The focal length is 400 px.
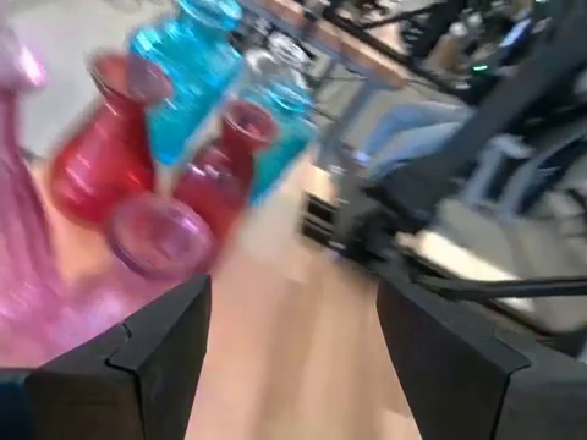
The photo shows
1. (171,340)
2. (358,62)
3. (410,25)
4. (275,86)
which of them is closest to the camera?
(171,340)

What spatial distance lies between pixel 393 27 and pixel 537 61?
56.18 inches

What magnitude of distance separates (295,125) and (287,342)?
10.10 inches

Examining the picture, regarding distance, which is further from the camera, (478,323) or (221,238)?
(221,238)

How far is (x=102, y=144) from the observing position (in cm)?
21.2

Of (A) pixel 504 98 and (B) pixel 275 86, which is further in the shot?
(A) pixel 504 98

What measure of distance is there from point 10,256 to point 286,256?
20.6 centimetres

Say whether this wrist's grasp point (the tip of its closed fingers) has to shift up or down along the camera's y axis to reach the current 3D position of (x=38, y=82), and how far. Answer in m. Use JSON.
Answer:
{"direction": "up", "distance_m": 0.059}

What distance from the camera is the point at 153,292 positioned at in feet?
0.426

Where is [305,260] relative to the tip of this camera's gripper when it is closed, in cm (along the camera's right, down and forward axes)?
(1.3, 3.6, 43.7)

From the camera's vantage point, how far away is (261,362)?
0.246 meters

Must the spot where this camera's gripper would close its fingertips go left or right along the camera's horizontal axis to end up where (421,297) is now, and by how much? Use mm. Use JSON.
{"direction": "right", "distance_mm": 26}

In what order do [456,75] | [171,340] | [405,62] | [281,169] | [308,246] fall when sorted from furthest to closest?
[456,75]
[405,62]
[308,246]
[281,169]
[171,340]

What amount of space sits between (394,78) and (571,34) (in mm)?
1025

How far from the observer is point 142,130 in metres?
0.219

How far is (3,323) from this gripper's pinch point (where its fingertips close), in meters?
0.134

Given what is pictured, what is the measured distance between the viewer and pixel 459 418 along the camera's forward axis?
74mm

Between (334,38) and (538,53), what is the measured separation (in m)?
1.023

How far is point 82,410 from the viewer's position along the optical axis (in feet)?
0.136

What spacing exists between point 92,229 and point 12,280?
0.095 metres

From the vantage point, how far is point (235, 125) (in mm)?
205

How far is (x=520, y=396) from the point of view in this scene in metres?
0.059

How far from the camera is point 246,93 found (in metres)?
0.294

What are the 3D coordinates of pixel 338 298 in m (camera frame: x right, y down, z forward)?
(0.058, 0.105, 0.531)

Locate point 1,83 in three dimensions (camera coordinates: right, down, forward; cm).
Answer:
(-7.6, -3.6, 9.7)

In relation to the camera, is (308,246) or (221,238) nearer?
(221,238)

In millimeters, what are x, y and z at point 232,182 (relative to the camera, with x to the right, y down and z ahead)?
(-35, -21, 227)
